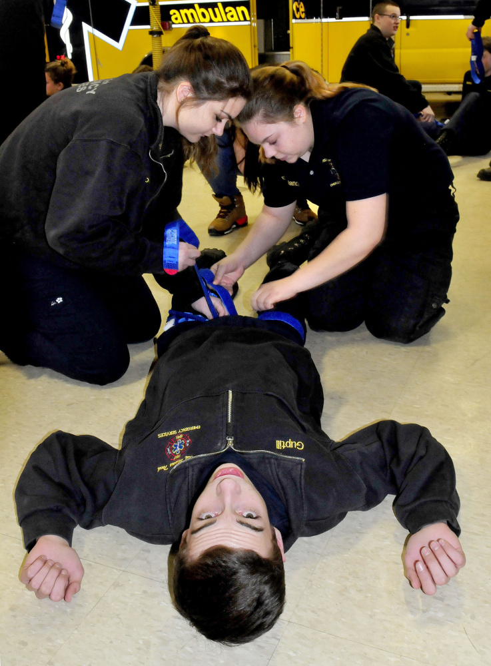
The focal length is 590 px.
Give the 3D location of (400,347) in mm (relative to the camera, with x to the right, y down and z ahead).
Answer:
(548, 51, 2086)

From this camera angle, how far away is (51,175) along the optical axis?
1.63 metres

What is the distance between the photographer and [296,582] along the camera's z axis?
1263 mm

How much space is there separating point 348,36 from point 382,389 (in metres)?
5.22

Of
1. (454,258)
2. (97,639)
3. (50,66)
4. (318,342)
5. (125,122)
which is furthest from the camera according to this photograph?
(50,66)

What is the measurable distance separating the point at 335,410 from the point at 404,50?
16.7 feet

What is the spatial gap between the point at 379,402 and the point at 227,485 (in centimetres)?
79

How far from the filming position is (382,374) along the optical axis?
1939 millimetres

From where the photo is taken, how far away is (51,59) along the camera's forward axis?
20.1 ft

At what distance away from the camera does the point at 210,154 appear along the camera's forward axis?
185cm

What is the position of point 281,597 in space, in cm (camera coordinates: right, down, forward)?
(7, 49, 110)

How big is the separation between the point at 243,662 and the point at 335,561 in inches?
12.0

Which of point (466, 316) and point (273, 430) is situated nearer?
point (273, 430)

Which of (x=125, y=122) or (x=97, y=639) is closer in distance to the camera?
(x=97, y=639)

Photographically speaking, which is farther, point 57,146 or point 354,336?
point 354,336

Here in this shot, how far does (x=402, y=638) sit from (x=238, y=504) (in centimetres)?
40

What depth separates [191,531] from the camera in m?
1.15

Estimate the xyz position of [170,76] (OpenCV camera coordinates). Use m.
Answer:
(-0.20, -0.67, 1.54)

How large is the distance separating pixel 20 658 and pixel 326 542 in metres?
0.67

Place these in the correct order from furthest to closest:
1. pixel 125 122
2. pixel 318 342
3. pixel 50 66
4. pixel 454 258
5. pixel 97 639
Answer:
pixel 50 66
pixel 454 258
pixel 318 342
pixel 125 122
pixel 97 639

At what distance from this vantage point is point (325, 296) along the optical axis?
2141mm

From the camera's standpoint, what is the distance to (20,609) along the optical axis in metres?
1.23

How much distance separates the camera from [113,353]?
6.35 feet
